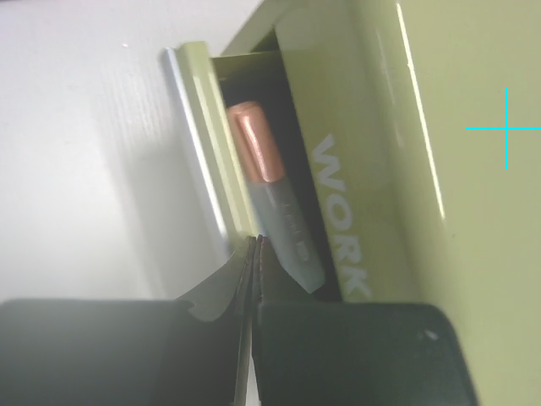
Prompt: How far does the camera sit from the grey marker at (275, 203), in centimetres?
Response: 18.8 cm

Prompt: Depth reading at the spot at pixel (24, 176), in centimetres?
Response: 22.9 cm

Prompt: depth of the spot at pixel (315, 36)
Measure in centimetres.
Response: 13.3 cm

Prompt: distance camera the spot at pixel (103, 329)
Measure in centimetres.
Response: 3.2 cm

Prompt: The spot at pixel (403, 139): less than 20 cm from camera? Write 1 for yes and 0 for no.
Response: 1

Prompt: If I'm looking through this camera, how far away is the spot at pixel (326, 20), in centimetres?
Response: 12.5 cm

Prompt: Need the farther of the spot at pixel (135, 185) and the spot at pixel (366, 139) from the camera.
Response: the spot at pixel (135, 185)

